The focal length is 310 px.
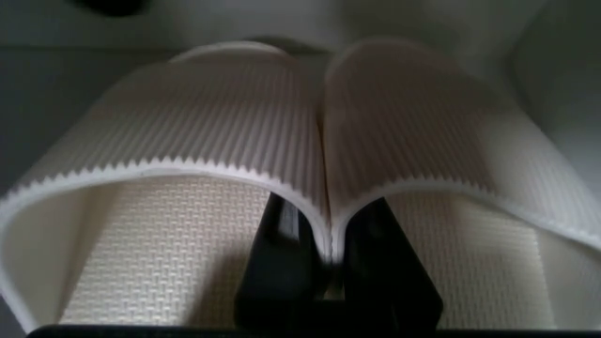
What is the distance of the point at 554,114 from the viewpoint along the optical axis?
6.05 inches

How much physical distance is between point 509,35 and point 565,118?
0.060 metres

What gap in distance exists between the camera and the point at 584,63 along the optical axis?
13.7cm

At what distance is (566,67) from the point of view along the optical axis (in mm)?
146

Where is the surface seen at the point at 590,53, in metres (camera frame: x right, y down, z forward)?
(0.128, -0.051, 0.134)

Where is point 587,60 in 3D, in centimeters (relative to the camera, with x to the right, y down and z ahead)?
(12.8, -4.8, 13.5)

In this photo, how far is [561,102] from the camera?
149 millimetres

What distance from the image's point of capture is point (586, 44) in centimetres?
13.5

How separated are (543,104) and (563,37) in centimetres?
3.3

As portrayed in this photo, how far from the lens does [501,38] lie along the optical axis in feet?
0.583

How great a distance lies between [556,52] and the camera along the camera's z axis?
151mm

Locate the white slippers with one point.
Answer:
[216,122]

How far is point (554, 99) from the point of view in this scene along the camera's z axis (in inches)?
6.03
